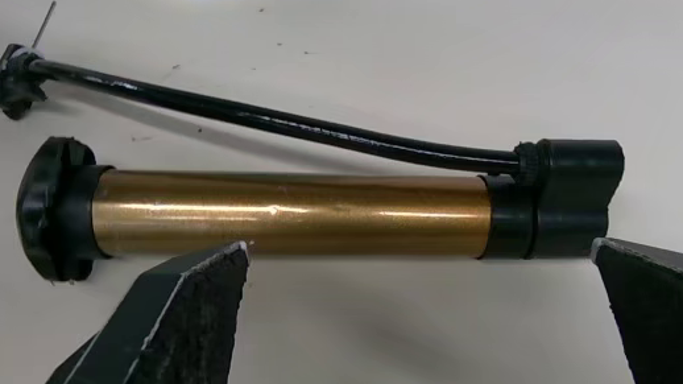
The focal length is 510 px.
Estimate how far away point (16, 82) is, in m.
0.206
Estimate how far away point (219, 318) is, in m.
0.085
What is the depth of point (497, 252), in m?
0.164
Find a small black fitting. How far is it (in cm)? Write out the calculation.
Pixel: (62, 174)
Opposite edges: (60, 280), (64, 138)
Apparent span = sqrt((64 - 60)**2 + (280 - 138)**2) = 142 px
Real span ~ 4.6 cm
Distance = focal length * real span / apparent span = 510 * 4.6 / 142 = 16.5 cm
